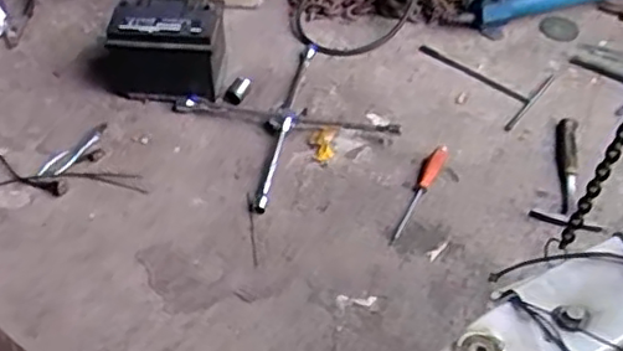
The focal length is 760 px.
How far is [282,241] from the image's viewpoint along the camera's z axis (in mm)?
1613

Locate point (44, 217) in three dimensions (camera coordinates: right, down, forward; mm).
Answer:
(-608, 96, 1667)

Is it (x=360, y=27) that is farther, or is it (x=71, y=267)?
(x=360, y=27)

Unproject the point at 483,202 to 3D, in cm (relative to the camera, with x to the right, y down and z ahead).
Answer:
(35.9, 5.9, 166.0)

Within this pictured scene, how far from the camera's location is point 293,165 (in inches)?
70.13

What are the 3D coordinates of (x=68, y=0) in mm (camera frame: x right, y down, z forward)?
(-747, -541, 2280)

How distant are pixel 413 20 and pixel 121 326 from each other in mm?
1208

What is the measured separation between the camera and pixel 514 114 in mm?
1846

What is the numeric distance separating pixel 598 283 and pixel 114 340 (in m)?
1.126

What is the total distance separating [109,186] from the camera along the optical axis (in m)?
1.738

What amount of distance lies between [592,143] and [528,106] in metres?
0.217

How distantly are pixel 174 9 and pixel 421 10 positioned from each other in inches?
27.51

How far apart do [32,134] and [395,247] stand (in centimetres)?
92.9

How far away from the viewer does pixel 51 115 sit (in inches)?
73.83

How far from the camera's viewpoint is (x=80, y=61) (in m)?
2.123

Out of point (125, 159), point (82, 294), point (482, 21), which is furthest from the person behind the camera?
point (482, 21)

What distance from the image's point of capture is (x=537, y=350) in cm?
48.4

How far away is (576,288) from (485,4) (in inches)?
64.28

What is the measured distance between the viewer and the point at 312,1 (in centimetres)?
225.1

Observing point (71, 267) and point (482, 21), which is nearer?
point (71, 267)

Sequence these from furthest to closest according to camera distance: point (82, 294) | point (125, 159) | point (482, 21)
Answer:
point (482, 21)
point (125, 159)
point (82, 294)

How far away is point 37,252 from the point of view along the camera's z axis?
161.1 centimetres

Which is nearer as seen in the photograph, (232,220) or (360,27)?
(232,220)
